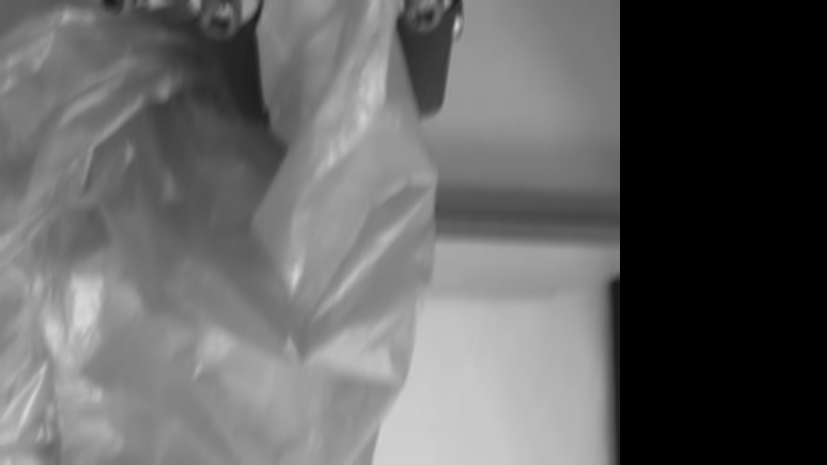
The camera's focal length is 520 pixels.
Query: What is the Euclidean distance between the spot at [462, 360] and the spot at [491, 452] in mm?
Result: 91 mm
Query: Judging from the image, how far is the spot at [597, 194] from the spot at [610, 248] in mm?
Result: 33 mm
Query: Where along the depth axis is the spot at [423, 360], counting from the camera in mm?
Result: 684 mm
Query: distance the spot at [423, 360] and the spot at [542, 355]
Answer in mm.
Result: 158 mm
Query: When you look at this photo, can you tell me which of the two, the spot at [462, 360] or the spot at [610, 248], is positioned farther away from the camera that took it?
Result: the spot at [462, 360]
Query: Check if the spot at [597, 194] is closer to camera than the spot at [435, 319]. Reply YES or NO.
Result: YES
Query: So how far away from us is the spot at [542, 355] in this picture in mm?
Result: 664 mm
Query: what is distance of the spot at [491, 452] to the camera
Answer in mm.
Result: 658 mm
